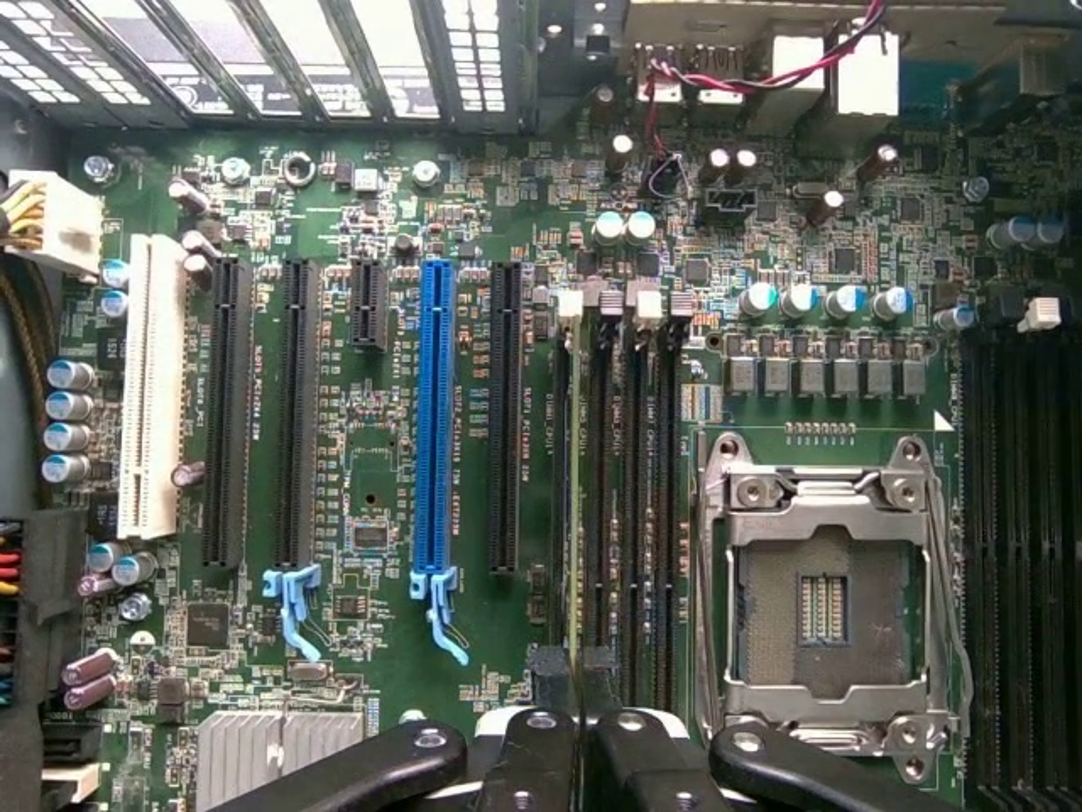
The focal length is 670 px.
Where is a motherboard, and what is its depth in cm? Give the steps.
Position in the image: (433, 410)
Edges: (44, 464), (972, 454)
Size in the image = sqrt((972 - 44)**2 + (464 - 454)**2) = 928 px
Actual size ~ 27.7 cm
Distance = focal length * actual size / size in the image = 670 * 27.7 / 928 = 20.0 cm
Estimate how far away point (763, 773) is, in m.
0.095
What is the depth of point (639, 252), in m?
0.205
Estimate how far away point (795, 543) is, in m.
0.198
